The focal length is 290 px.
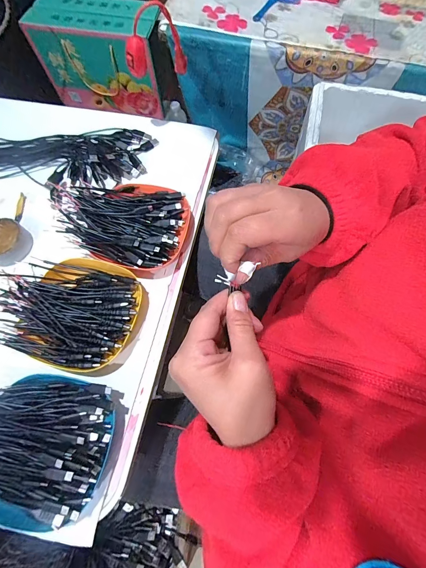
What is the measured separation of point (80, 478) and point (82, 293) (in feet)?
0.660

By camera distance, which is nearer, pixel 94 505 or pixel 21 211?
pixel 94 505

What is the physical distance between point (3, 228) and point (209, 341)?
40.2cm

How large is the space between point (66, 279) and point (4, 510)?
24.1cm

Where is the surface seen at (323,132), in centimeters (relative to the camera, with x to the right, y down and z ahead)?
(28.7, -39.3, 71.7)

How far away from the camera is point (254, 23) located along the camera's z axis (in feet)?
1.965

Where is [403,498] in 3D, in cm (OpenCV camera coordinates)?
(11.2, 12.5, 17.2)

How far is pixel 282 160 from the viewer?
2.978 feet

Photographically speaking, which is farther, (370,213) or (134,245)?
(134,245)

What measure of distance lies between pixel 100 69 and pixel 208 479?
977 millimetres

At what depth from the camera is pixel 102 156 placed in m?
0.483

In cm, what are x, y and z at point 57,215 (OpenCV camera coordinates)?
(-21.9, -9.9, 43.2)

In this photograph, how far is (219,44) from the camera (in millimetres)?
596

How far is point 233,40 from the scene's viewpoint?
23.09 inches

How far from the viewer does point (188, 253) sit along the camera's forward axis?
1.462 ft

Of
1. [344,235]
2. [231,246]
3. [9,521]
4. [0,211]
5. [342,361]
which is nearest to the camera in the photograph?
[231,246]

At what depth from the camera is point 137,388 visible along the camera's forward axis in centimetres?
38.5

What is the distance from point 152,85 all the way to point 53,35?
250 millimetres

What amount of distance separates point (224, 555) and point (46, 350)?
28.3 cm

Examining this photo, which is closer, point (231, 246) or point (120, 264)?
point (231, 246)

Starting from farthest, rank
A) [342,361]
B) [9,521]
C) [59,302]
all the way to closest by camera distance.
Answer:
[59,302] > [9,521] > [342,361]

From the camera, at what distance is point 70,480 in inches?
12.66

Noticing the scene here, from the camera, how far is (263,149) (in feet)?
2.955
